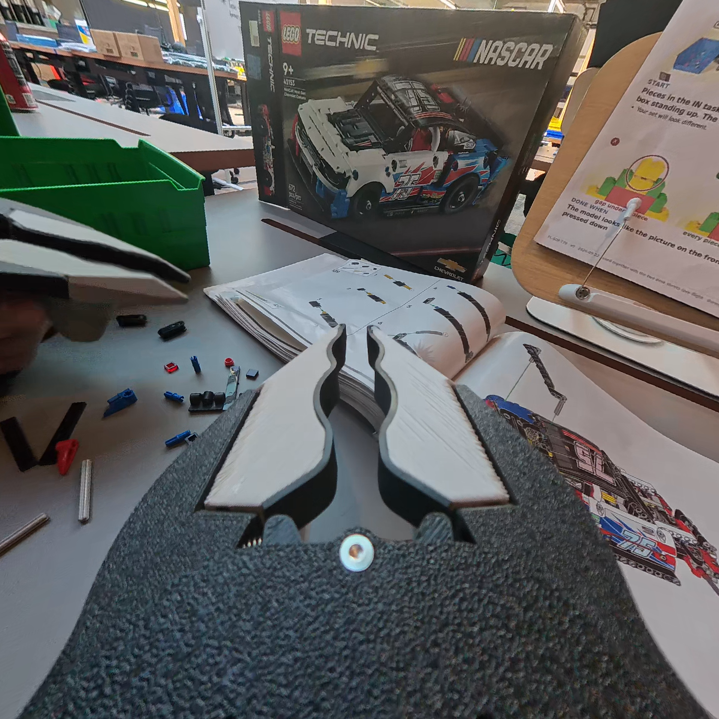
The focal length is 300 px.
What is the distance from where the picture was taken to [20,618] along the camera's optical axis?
13.8cm

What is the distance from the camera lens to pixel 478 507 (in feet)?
0.21

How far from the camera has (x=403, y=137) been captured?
1.285 ft

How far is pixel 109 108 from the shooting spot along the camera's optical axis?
82.9cm

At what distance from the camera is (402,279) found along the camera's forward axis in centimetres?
35.7

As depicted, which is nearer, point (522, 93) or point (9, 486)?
point (9, 486)

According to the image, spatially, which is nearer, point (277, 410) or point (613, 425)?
point (277, 410)

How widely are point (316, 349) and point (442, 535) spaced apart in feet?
0.25

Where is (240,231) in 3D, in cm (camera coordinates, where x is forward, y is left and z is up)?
(48.2, 19.1, 20.4)

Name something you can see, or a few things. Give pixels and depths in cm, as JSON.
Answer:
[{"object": "open instruction booklet", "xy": [389, 303], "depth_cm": 30.8}, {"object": "green bin", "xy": [117, 194], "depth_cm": 28.2}, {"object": "blue wedge", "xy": [120, 400], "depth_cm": 22.1}, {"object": "printed sheet", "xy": [622, 175], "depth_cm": 27.9}, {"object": "grey table", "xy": [241, 233], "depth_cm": 47.9}]

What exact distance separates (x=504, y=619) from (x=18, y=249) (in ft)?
0.87

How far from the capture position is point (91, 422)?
213mm

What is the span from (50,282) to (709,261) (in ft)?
1.60

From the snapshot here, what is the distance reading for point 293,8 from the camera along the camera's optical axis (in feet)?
1.30

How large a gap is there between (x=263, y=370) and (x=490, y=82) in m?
0.37

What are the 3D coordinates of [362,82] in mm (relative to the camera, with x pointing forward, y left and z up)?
(389, -4, 358)

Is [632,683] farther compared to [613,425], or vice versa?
[613,425]

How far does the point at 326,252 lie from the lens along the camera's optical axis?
1.523 ft
